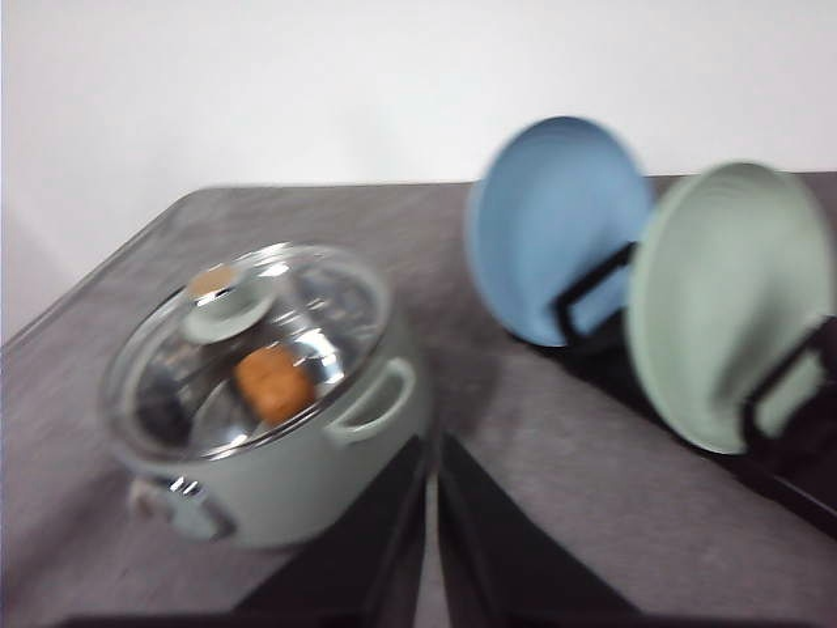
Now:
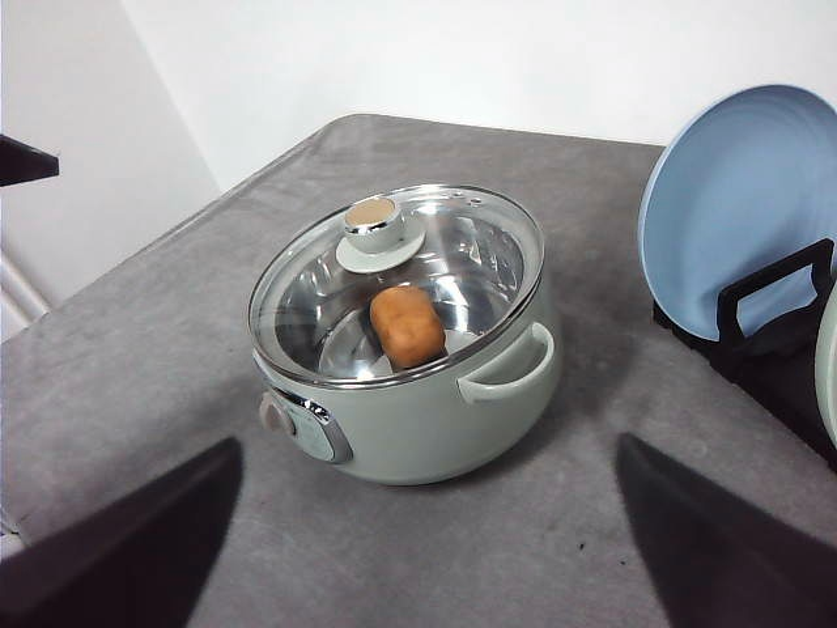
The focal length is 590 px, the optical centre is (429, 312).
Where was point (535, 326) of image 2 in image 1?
[393, 362]
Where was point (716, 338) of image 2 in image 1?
[559, 343]
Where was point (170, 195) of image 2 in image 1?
[16, 298]
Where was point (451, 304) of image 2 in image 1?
[319, 357]
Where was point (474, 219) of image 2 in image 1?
[320, 272]
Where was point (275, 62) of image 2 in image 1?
[111, 147]
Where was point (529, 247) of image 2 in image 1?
[378, 290]
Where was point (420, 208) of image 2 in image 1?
[268, 270]
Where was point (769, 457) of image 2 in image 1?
[621, 439]
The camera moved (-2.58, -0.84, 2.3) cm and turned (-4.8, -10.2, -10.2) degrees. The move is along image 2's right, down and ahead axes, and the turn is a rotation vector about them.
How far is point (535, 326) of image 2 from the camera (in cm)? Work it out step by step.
In image 1: (393, 362)
Lens distortion: small
With the camera's turn undone = (393, 362) rotated by (4.8, 10.2, 10.2) degrees = (494, 315)
Disparity in x = 494 - 535 = -41 px
Pixels from centre = 494 - 429 = 65 px
Depth = (focal length · move right - pixels from centre · move ahead) / disparity = (590 · (-2.58) - 65 · 2.3) / (-41) = (-1522.2 - 149.5) / (-41) = -1671.7 / (-41) = 40.8 cm
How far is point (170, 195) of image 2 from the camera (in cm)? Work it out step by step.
In image 1: (16, 298)
Lens distortion: small
With the camera's turn undone = (16, 298) rotated by (4.8, 10.2, 10.2) degrees = (165, 194)
Disparity in x = 165 - 170 = -5 px, too small to triangulate
Estimated depth ≈ 163.4 cm
